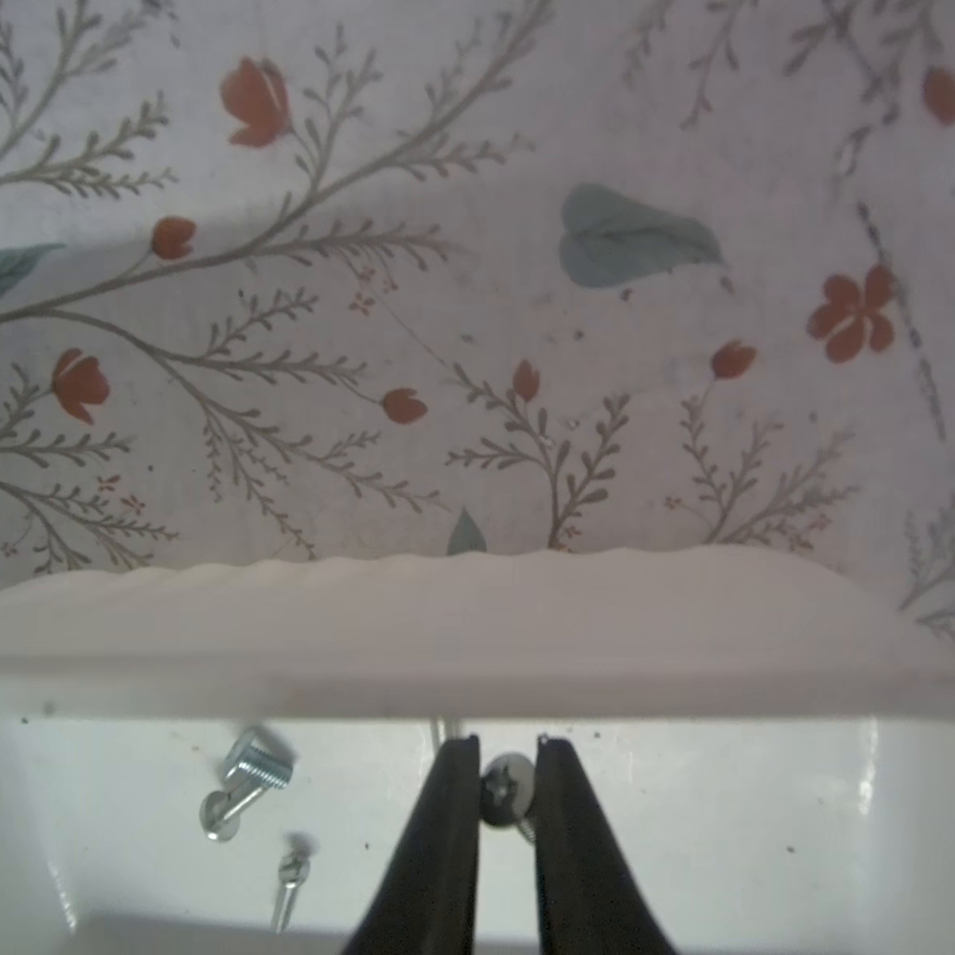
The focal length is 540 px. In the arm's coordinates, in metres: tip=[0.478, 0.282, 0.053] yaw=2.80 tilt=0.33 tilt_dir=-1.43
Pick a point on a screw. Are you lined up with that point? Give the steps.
Screw: at (506, 790)
Where the gripper would land: (508, 772)
Error right in the picture ~ -0.001 m
Error up in the picture ~ -0.003 m
Picture right, in the arm's axes = (cos(yaw), sin(yaw)) = (cos(2.80), sin(2.80)) = (-0.942, 0.335)
Picture up, in the arm's axes = (-sin(yaw), cos(yaw)) = (-0.335, -0.942)
Move = error right * picture right + error up * picture up = -0.001 * (-0.942, 0.335) + (-0.003) * (-0.335, -0.942) = (0.002, 0.002) m
Target = tip + move = (0.478, 0.282) + (0.002, 0.002) = (0.480, 0.284) m
Distance to move = sqrt(0.002**2 + 0.002**2) = 0.003 m
Lined up (within 0.02 m)? 0.003 < 0.02, so yes
